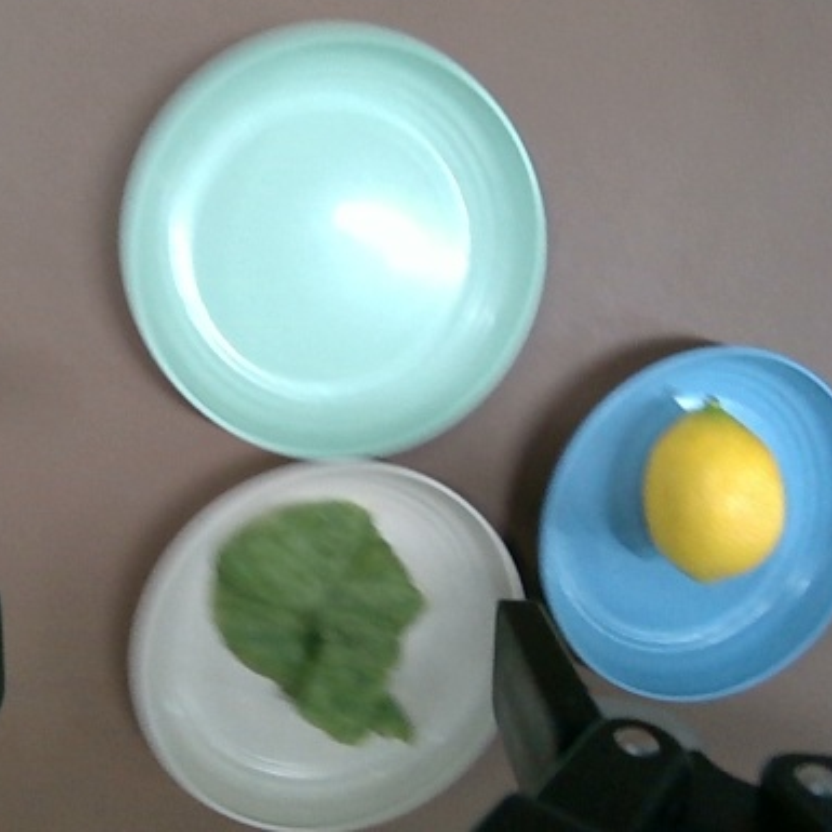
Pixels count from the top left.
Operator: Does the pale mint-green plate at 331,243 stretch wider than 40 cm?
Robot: Nope
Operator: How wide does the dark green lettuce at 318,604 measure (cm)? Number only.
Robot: 9.9
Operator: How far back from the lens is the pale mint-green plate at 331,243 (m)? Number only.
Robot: 0.400
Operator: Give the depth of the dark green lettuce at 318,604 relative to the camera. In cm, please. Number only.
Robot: 41.1
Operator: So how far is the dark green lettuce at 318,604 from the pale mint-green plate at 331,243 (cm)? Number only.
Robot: 17.7
